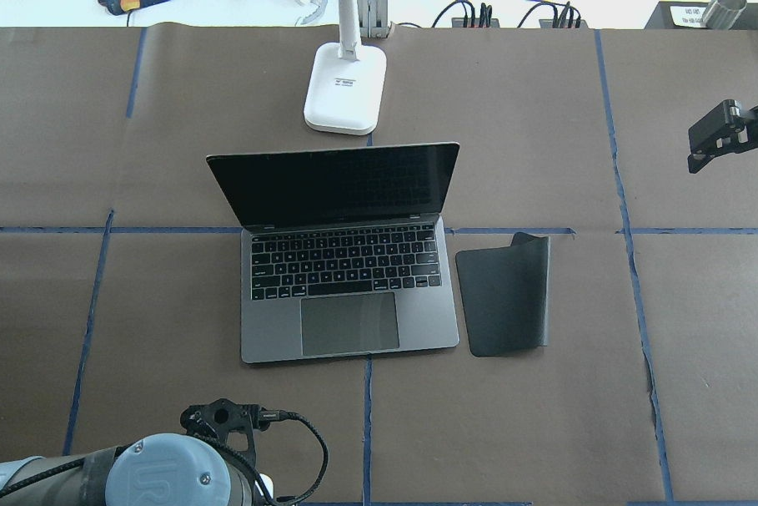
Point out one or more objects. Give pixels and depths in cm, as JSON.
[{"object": "grey laptop", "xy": [365, 232], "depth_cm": 88.8}, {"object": "small metal cup", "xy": [722, 14], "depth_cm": 107.1}]
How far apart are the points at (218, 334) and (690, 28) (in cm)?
97.2
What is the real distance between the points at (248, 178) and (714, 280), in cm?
71.9
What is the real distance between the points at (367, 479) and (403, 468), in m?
0.050
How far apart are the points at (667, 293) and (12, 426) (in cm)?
94.2
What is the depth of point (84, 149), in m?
0.942
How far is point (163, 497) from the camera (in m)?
0.415
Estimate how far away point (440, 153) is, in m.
0.893
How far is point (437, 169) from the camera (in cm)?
89.8
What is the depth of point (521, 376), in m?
0.820
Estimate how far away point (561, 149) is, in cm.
94.8
